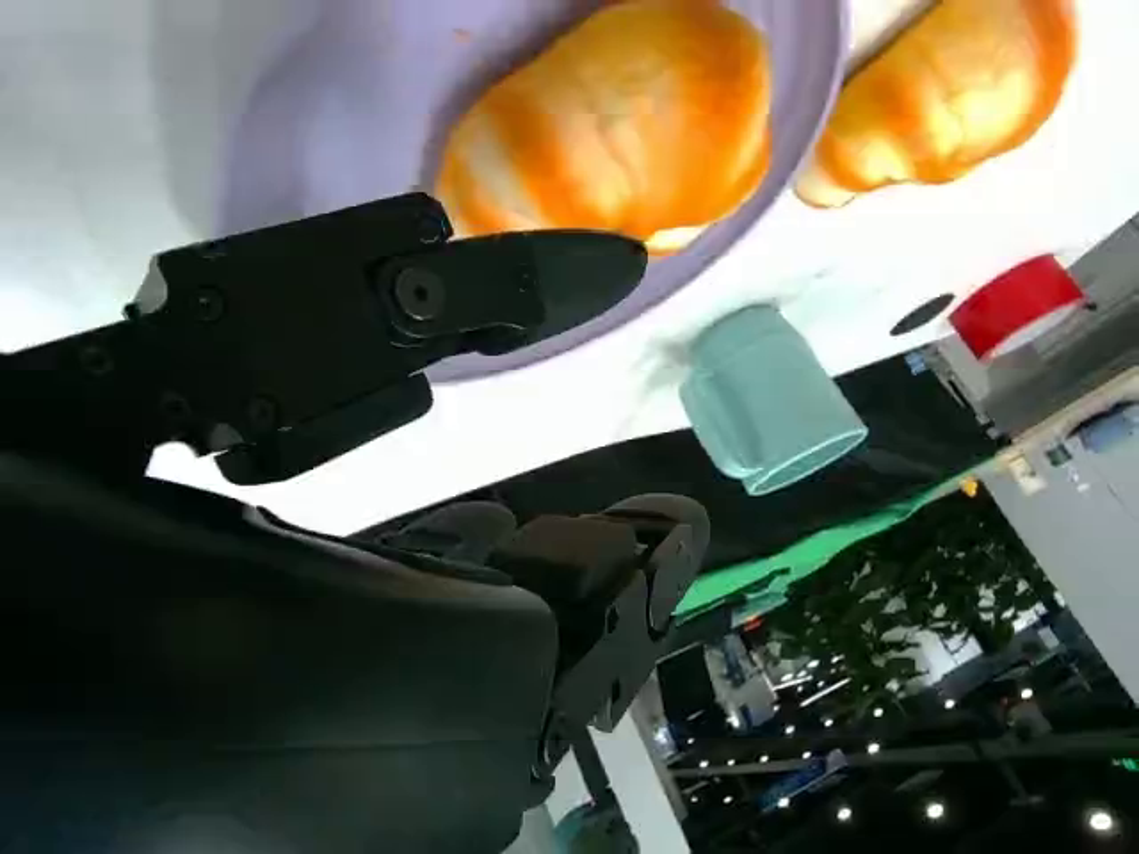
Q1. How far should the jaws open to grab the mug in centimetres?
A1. 8.5 cm

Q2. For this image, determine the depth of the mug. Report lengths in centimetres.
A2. 39.7 cm

